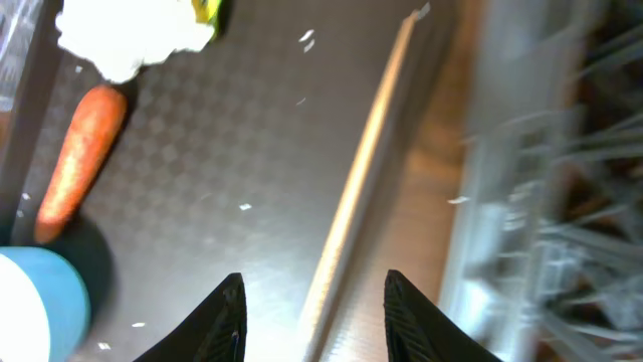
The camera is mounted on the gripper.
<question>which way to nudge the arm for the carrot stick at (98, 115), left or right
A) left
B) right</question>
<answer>A)</answer>
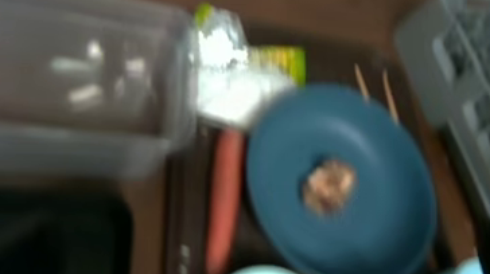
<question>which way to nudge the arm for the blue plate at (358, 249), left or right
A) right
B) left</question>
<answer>A)</answer>
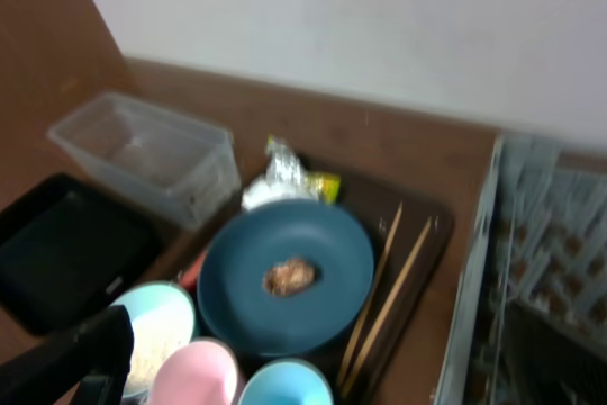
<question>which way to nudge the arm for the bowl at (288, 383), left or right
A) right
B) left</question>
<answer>B)</answer>
